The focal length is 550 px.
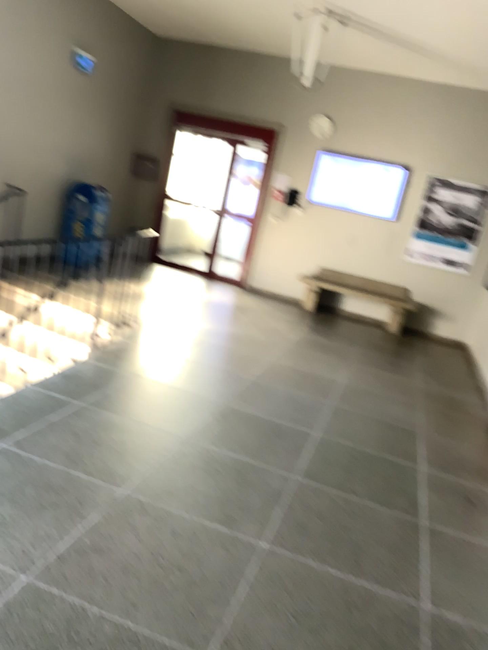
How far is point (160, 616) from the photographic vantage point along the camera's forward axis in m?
1.85

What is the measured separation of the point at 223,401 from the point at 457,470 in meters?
1.62

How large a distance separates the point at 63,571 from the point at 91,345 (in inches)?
100

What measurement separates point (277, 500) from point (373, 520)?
0.50 metres

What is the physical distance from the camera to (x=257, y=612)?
197cm

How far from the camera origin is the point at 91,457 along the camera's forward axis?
9.04 feet

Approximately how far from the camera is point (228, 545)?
2.30m

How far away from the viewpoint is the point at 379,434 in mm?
3900

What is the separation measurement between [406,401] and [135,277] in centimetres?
260

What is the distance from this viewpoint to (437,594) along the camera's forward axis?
7.50ft

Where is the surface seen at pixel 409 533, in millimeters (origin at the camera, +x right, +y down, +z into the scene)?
(807, 1035, 2699)

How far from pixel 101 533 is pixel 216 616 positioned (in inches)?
23.4

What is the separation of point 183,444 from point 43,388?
1.01 meters

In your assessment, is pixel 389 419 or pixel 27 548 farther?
pixel 389 419

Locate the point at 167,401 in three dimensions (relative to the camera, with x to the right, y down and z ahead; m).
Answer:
(-0.52, 0.52, 3.66)

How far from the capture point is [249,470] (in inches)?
117

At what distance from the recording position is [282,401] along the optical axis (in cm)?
412

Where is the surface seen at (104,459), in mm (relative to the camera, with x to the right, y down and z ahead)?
(-709, 687, 2758)

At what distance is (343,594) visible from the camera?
2170 mm
